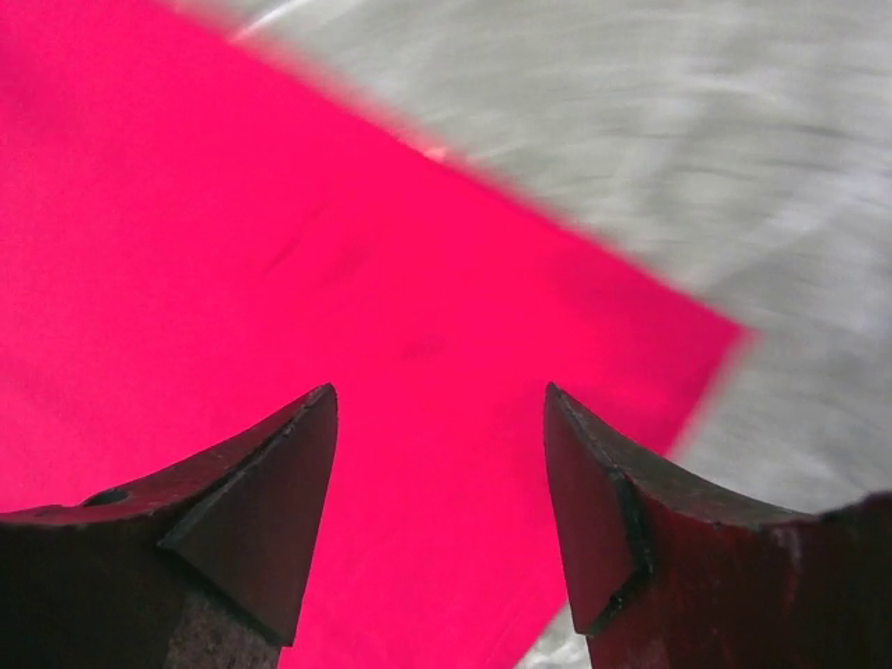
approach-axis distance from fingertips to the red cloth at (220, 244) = 12.6 cm.
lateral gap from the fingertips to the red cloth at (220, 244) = Left: 11.4 cm.
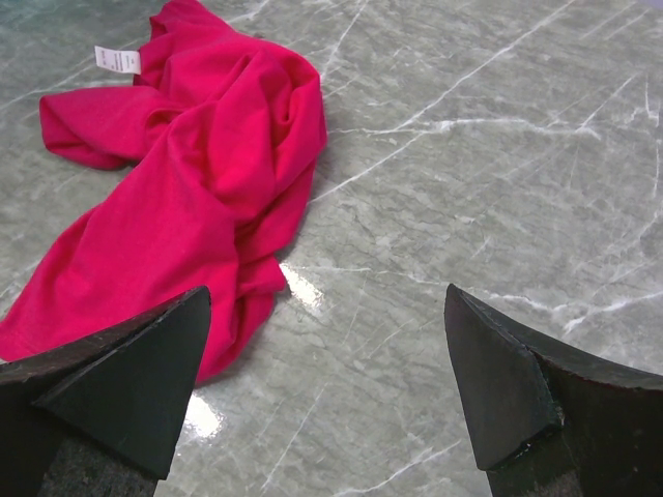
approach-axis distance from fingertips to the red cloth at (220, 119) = 21.7 cm.
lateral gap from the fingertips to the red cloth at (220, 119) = Left: 9.7 cm.
